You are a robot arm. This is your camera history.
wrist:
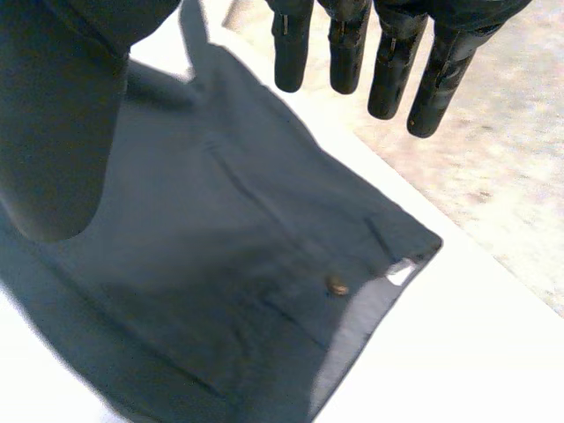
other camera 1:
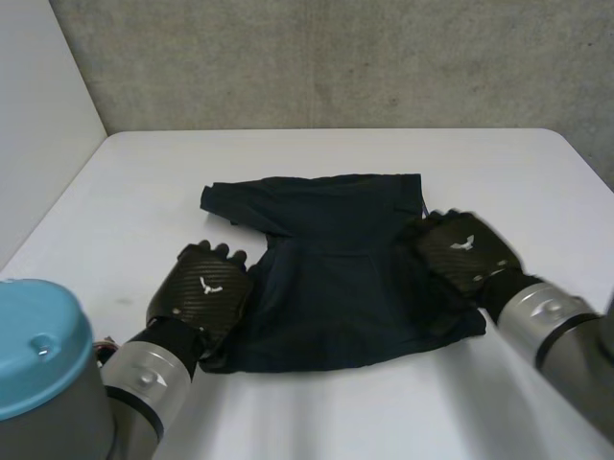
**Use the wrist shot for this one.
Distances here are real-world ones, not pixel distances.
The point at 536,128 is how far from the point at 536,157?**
4.7 centimeters

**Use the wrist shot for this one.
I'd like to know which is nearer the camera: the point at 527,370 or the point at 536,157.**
The point at 527,370

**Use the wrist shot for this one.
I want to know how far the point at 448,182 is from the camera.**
65.7 centimeters

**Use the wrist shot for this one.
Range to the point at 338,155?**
68.9 centimeters

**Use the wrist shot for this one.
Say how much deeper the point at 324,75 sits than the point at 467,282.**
22.4 centimeters

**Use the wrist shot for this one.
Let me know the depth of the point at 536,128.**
56.5 centimeters

